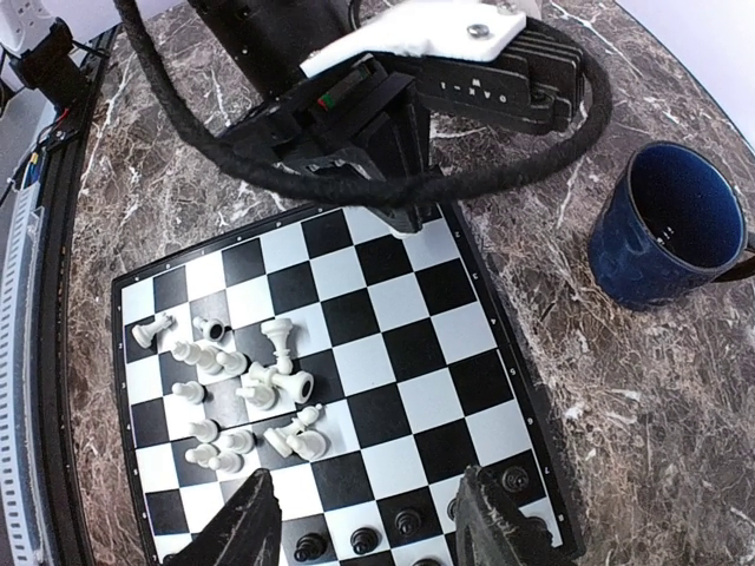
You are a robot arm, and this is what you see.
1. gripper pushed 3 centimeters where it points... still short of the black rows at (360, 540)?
yep
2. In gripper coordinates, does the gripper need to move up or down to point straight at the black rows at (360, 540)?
down
